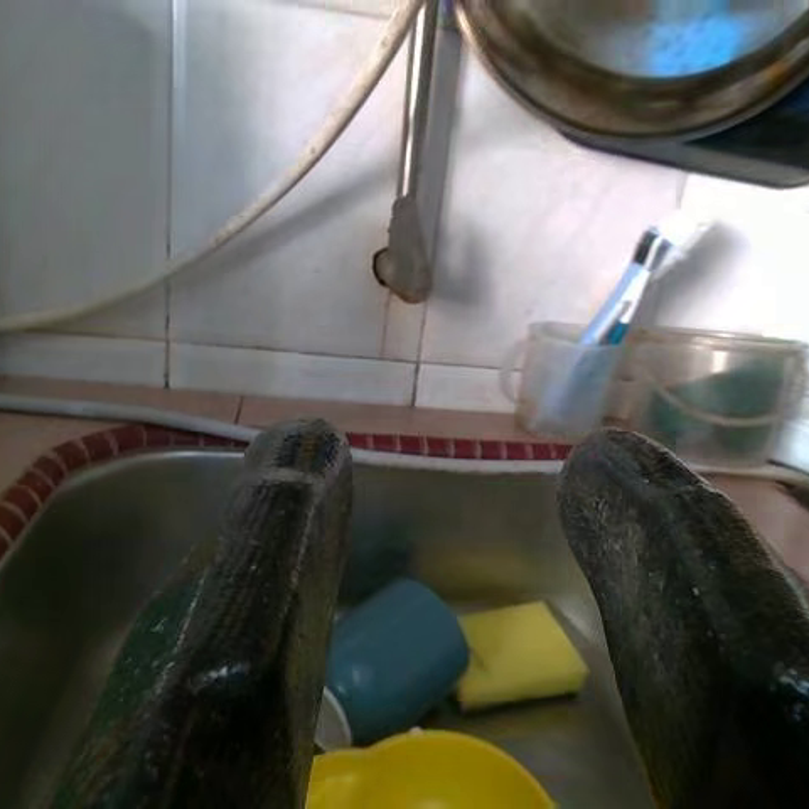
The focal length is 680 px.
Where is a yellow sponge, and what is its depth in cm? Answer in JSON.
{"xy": [525, 658], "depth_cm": 46.2}
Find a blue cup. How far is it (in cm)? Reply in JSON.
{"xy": [396, 656], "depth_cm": 39.7}
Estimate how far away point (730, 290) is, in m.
0.548
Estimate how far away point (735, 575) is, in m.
0.064
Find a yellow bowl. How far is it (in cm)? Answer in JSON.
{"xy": [423, 767], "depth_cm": 34.4}
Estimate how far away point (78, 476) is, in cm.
38.7
